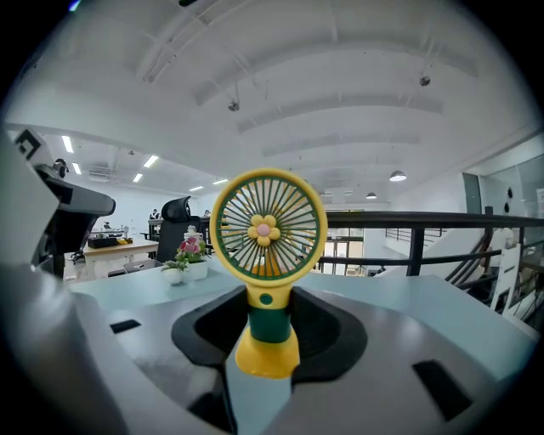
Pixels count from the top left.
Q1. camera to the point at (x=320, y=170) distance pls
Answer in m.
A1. 4.861 m

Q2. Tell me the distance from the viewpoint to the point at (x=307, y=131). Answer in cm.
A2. 311.7 cm

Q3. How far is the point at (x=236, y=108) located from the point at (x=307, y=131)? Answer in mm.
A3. 2300 mm

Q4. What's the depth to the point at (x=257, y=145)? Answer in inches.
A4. 151.5 in

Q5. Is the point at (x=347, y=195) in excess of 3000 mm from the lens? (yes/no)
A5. yes

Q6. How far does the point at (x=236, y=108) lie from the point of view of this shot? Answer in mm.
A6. 1610 mm

